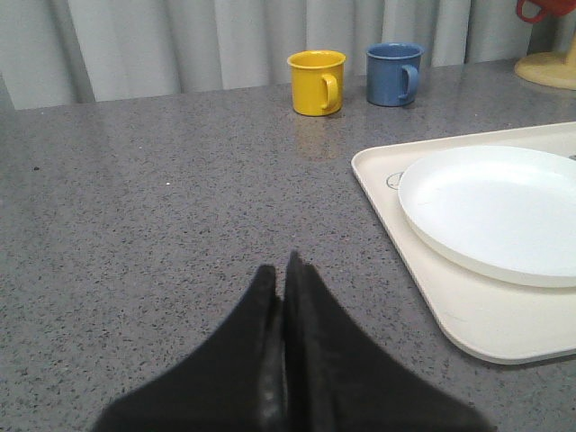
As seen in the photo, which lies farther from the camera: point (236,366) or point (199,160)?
Point (199,160)
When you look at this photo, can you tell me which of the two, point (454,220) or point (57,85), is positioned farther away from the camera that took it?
Point (57,85)
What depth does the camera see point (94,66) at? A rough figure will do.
26 in
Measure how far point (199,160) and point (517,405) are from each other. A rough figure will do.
15 in
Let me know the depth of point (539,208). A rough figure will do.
15 in
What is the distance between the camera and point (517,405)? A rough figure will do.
9 in
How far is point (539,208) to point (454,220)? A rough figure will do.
3 in
